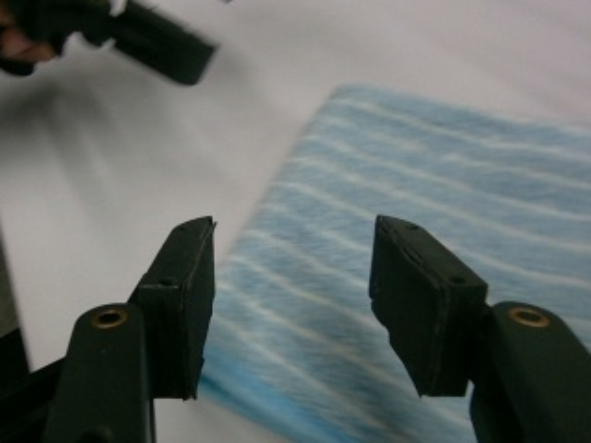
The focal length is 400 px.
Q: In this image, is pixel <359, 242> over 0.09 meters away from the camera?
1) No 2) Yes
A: 2)
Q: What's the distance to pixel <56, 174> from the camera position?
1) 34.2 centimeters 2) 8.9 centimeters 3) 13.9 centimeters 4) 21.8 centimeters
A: 4)
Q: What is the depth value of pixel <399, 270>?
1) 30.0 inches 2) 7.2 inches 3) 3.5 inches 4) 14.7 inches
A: 3)
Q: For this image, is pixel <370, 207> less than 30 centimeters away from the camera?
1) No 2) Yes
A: 2)
